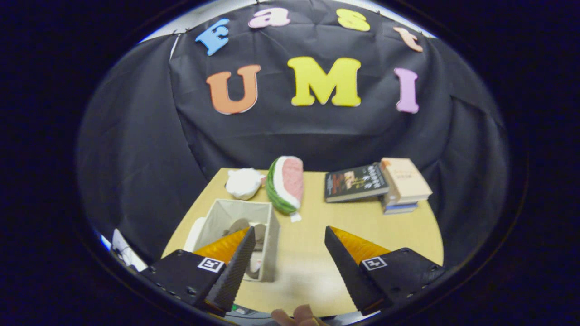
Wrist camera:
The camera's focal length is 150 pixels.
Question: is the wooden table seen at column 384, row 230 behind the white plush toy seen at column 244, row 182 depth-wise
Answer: no

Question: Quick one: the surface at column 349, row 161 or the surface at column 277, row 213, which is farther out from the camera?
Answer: the surface at column 349, row 161

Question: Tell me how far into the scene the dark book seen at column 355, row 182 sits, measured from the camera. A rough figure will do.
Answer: 56 centimeters

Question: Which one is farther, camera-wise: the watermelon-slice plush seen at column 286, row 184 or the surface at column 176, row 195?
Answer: the surface at column 176, row 195

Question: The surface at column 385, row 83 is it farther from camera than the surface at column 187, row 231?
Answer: yes

